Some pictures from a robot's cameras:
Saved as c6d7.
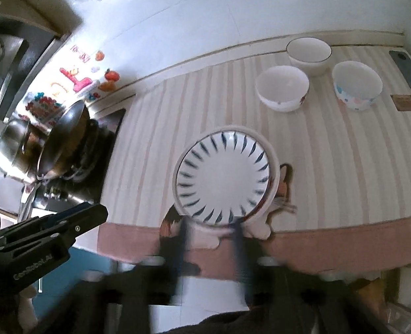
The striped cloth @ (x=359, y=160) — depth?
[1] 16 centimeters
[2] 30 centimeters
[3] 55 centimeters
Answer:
2
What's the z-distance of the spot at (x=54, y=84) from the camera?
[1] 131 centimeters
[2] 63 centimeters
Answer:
2
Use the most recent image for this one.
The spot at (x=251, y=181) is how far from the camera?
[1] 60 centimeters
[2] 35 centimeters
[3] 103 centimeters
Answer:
2
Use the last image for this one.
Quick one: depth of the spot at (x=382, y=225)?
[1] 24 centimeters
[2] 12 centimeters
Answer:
1
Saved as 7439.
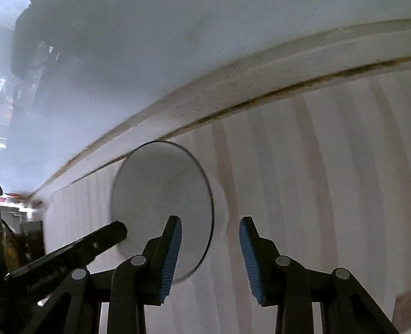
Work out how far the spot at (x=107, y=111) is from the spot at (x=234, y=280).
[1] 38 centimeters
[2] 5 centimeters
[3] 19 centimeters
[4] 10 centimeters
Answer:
3
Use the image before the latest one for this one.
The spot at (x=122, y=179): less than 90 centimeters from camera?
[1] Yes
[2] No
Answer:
1
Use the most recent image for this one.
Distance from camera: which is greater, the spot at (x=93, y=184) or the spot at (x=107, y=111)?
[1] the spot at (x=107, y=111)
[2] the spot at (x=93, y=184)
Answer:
2
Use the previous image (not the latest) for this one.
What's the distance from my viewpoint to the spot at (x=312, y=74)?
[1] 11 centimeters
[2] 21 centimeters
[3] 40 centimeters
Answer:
3
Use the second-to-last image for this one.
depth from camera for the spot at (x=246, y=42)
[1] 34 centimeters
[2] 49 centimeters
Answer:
2
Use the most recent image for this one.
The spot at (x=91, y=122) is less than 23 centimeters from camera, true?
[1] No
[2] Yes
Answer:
2
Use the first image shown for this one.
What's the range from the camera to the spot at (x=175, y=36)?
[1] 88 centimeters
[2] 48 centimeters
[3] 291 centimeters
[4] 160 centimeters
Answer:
2
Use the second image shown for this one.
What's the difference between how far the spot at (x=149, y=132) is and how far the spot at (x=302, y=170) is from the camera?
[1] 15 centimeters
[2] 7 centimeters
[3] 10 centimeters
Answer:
2
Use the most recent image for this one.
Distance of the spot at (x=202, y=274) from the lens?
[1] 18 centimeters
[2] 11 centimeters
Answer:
1
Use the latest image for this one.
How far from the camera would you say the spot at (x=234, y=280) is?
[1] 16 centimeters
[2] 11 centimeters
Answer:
1
